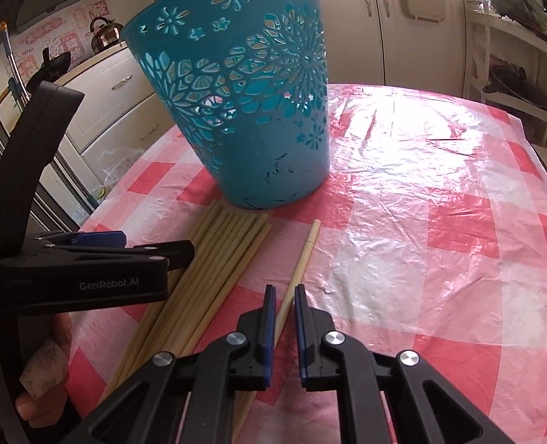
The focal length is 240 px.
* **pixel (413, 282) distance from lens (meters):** 0.113
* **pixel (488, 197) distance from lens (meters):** 0.129
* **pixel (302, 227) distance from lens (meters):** 0.162
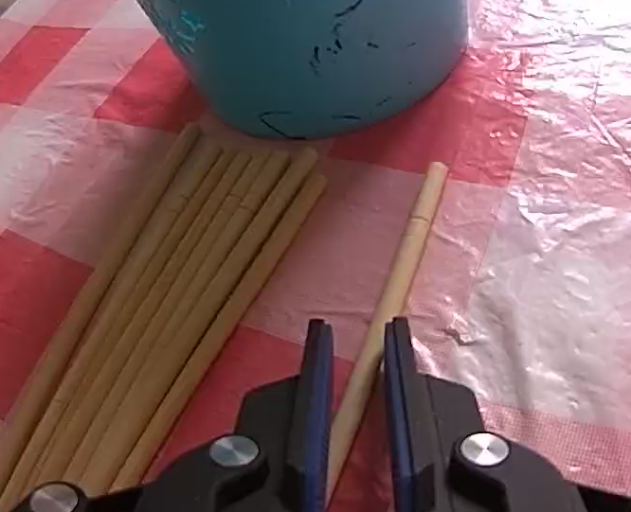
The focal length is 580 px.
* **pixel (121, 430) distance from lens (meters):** 0.140
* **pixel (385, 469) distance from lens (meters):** 0.118
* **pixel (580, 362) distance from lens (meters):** 0.117
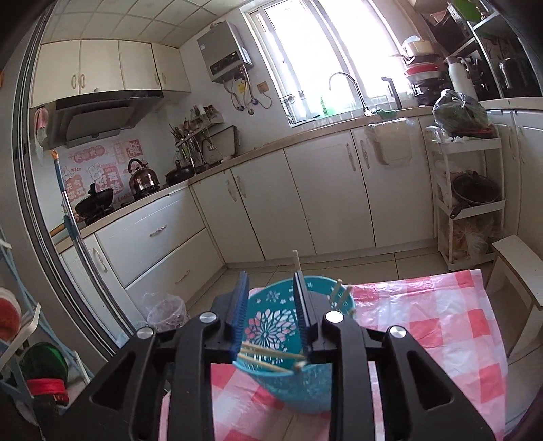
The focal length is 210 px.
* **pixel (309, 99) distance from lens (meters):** 1.413
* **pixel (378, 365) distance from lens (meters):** 0.062
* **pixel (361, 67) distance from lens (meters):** 1.135
